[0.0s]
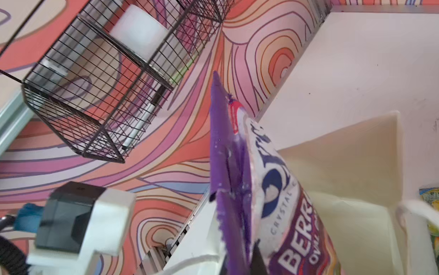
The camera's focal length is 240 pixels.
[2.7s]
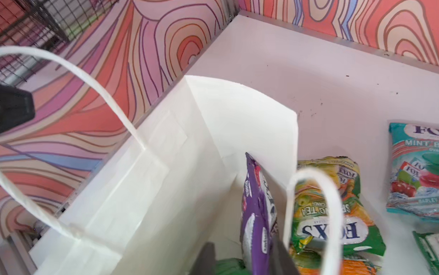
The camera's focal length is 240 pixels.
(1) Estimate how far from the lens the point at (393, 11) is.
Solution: Around 0.437m
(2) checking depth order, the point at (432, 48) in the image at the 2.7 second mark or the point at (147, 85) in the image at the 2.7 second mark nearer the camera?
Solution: The point at (432, 48) in the image at the 2.7 second mark
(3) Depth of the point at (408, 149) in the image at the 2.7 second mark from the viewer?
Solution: Around 0.358m
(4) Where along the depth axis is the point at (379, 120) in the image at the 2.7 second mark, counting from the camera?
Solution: Around 0.422m
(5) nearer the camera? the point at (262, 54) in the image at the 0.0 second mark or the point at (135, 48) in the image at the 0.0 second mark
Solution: The point at (135, 48) in the image at the 0.0 second mark
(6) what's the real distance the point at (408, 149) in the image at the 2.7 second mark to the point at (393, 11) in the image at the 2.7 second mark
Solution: Around 0.273m
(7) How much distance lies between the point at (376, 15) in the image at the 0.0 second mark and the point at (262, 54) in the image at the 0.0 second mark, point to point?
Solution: Around 0.267m
